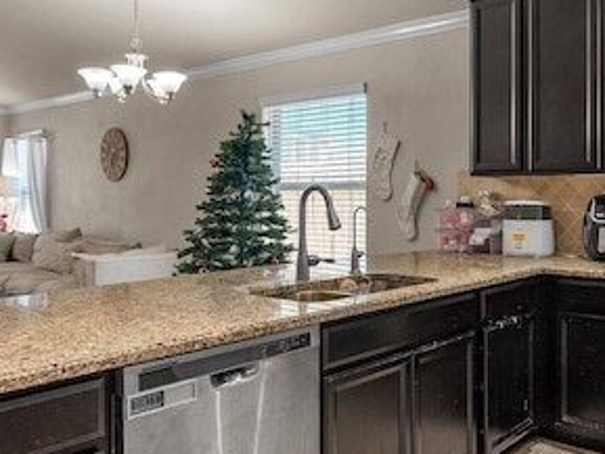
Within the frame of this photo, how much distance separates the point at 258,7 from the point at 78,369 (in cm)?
338

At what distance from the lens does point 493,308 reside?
2.70 metres

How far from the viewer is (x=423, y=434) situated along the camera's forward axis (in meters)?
2.40

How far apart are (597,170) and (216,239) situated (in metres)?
2.91

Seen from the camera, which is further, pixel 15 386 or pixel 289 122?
pixel 289 122

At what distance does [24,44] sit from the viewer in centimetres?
614

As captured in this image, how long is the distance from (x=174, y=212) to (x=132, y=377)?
4.82 m

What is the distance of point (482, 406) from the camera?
2.67 m

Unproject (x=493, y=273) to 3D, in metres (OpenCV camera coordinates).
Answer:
(0.84, 0.20, 2.75)

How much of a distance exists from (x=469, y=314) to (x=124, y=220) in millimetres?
5072

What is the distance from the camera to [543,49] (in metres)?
3.24

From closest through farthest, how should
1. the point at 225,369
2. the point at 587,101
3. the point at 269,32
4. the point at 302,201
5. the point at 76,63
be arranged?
the point at 225,369
the point at 302,201
the point at 587,101
the point at 269,32
the point at 76,63

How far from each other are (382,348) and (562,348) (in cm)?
121

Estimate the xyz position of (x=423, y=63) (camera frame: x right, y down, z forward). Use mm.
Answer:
(814, -1083, 4203)

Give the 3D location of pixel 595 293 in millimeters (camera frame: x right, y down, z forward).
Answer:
(1355, 311, 2795)

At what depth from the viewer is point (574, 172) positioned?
313 centimetres

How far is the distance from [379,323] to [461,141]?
6.90 feet

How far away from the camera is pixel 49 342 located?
1.69m

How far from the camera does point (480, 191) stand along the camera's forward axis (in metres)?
3.92

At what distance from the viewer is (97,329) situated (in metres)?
1.82

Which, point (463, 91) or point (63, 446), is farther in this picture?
point (463, 91)

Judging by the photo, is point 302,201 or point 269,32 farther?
point 269,32

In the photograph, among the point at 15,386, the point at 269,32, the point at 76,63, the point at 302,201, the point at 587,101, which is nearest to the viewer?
the point at 15,386
